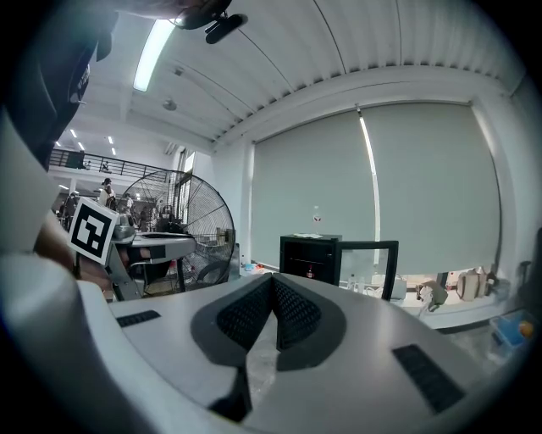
What distance separates the fridge at (312, 254) from the camera? A rough figure will do. Reply in plain English.
About 0.8 metres from the camera.
Please tell me the depth of the surface at (303, 97) as seen from the camera. A rough figure will do. Reply in plain English.
Roughly 1.4 metres from the viewpoint.
From where the camera sits, does the surface at (297, 124) lie nearer than the surface at (270, 152)? True or false?
true
Distance from the surface at (297, 124) to the fridge at (312, 254)? A rough figure will do. Reply in plain English.
They're about 1.8 metres apart.
